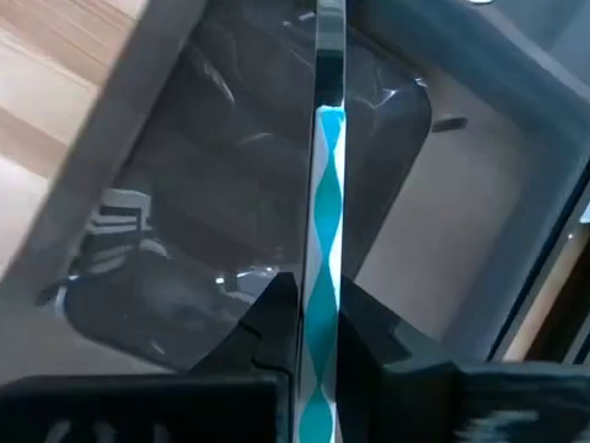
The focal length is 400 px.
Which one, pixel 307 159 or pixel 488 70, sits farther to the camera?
pixel 488 70

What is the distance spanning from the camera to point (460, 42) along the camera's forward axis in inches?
7.98

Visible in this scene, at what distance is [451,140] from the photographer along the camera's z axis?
0.21 meters

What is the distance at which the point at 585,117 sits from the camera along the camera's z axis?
223 millimetres

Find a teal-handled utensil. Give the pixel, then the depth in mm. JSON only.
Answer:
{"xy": [328, 234], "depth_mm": 78}

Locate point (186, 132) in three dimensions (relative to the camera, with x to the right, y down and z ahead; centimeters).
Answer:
(-4.8, -4.0, 17.4)

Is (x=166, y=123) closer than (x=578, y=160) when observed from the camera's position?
Yes

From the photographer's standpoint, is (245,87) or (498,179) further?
(498,179)

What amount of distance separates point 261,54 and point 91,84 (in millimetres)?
75

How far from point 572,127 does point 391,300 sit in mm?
136

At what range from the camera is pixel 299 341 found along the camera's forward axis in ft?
0.23

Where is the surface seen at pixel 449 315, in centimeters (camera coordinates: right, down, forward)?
(8.2, 5.0, 21.7)

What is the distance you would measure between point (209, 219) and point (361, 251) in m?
0.08

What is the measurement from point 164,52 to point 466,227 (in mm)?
172

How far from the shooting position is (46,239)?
0.532 feet

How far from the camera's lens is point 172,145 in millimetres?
173

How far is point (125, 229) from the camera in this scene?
17.1cm

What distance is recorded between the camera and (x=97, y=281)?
6.67 inches
